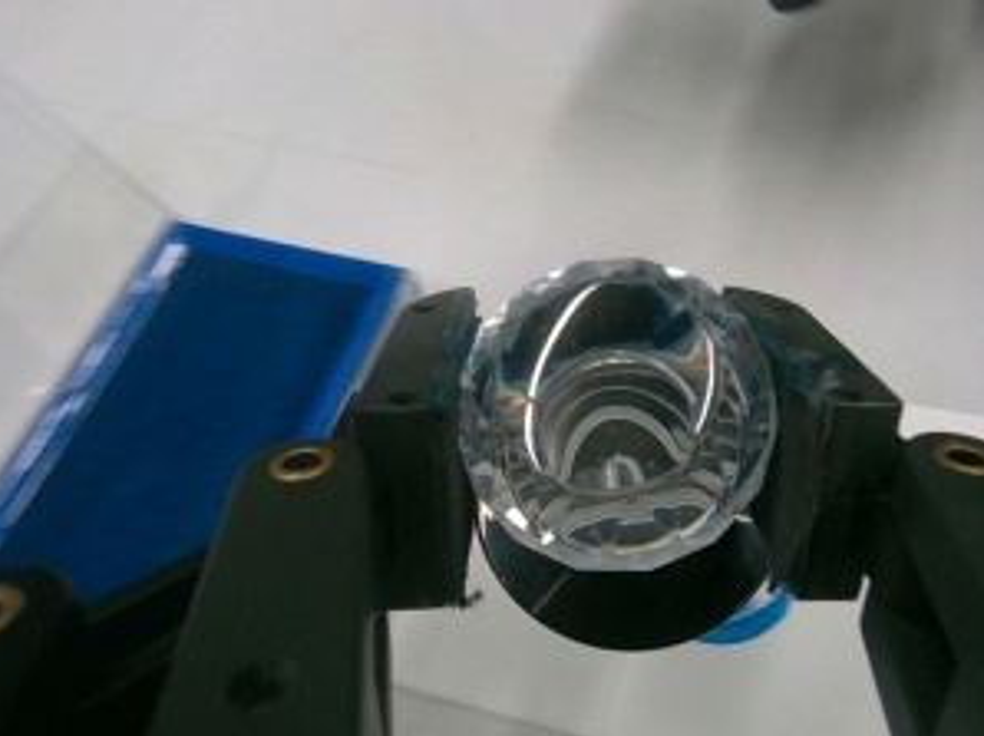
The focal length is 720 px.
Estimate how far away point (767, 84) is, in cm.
26.0
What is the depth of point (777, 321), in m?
0.10
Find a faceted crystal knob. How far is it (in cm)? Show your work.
Location: (615, 404)
Edges: (617, 262), (617, 569)
Apparent span = 569 - 262 = 307 px
True span: about 4.2 cm
Distance = focal length * true span / apparent span = 720 * 4.2 / 307 = 9.9 cm
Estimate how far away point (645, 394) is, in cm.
10.0
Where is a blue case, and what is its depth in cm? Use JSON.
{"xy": [229, 354], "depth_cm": 20.8}
